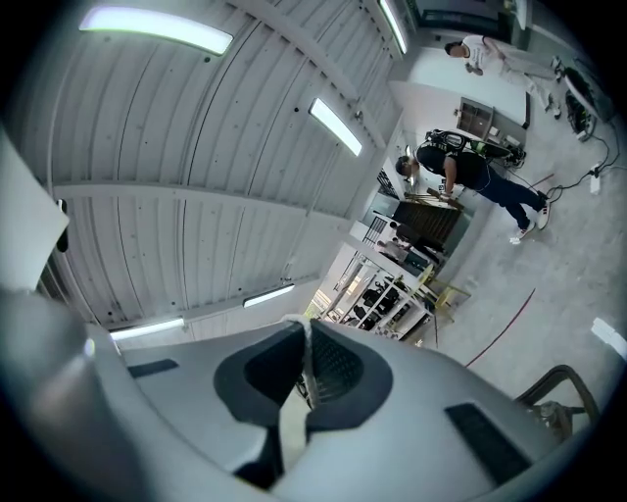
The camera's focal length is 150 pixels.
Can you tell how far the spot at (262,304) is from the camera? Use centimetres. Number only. 327.9
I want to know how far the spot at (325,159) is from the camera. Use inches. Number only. 88.2
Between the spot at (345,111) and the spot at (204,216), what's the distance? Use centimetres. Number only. 261.2
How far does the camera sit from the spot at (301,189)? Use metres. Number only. 2.290
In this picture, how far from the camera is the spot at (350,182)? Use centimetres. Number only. 306.2
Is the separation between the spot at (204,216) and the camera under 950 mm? no
